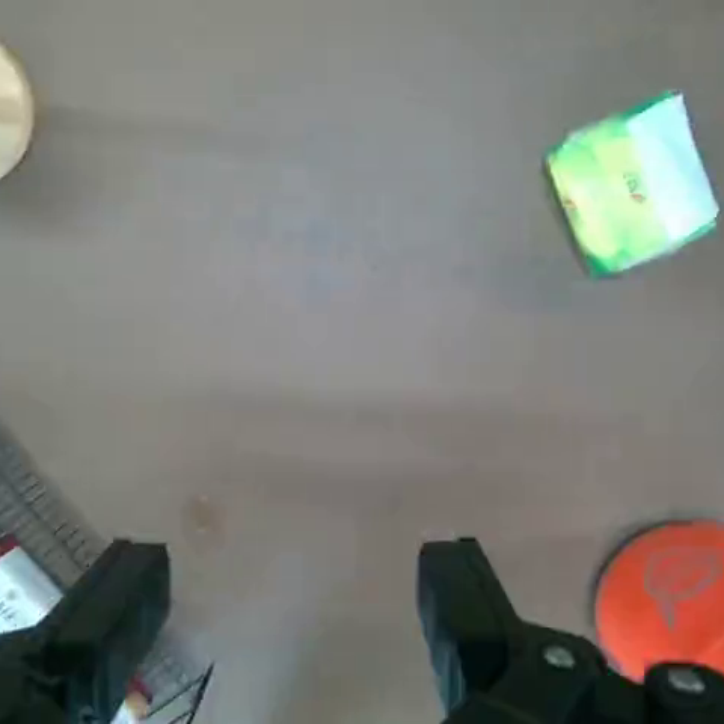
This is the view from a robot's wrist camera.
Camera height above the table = 584 mm
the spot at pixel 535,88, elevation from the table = 0 mm
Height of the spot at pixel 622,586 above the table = 48 mm
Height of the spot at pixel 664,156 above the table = 65 mm
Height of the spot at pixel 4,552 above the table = 36 mm
